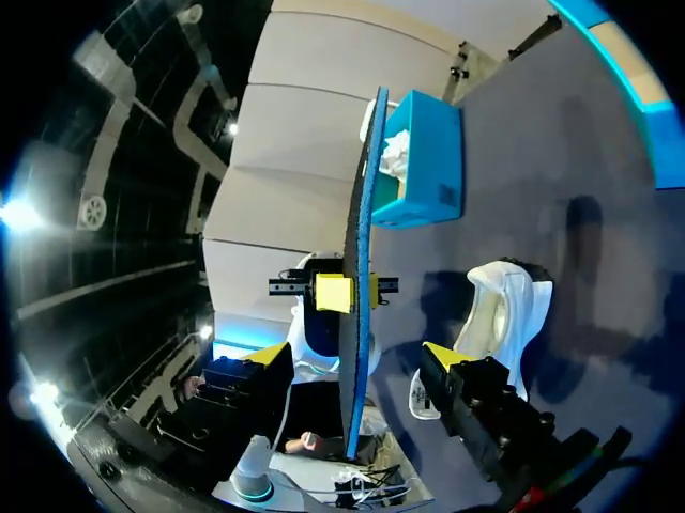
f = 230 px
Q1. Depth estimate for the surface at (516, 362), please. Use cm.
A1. 21.5 cm

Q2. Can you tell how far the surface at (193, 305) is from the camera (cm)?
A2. 492.8 cm

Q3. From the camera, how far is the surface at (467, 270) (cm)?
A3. 40.9 cm

